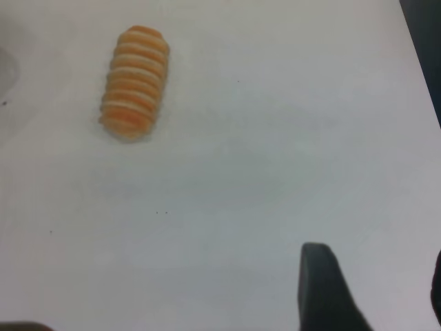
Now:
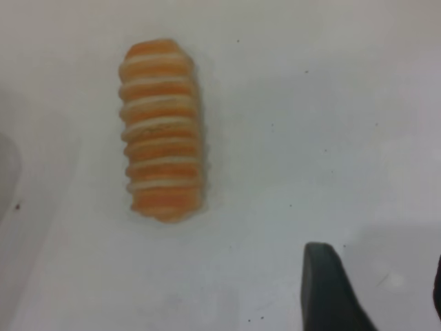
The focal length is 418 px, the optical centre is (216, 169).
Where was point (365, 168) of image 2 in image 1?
[257, 144]
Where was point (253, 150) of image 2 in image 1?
[192, 115]
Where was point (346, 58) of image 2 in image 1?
[264, 81]
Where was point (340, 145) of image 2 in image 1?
[246, 127]
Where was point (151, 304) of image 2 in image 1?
[89, 189]
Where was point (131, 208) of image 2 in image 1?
[98, 120]
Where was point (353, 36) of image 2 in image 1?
[271, 71]
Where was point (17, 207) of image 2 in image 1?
[4, 103]
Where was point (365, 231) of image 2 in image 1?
[247, 178]
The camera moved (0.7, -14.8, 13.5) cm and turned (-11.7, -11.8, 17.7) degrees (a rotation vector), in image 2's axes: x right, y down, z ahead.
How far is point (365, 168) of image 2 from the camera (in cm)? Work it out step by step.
Match in image 1: (257, 144)
Lens distortion: small
Without the rotation = (257, 144) rotated by (11.7, 11.8, -17.7) degrees = (325, 28)
Parallax in y = 28 - 168 = -140 px
Pixels from centre = 28 - 169 = -141 px
Depth = (focal length × move down - pixels from centre × move ahead) / parallax = (418 × (-14.8) - (-141) × 13.5) / (-140) = (-6186.4 - (-1903.5)) / (-140) = -4282.9 / (-140) = 30.6 cm
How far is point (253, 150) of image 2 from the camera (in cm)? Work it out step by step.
Match in image 1: (192, 115)
Lens distortion: small
Without the rotation = (192, 115) rotated by (11.7, 11.8, -17.7) degrees = (248, 22)
Parallax in y = 22 - 150 = -128 px
Pixels from centre = 22 - 169 = -147 px
Depth = (focal length × move down - pixels from centre × move ahead) / parallax = (418 × (-14.8) - (-147) × 13.5) / (-128) = (-6186.4 - (-1984.5)) / (-128) = -4201.9 / (-128) = 32.8 cm
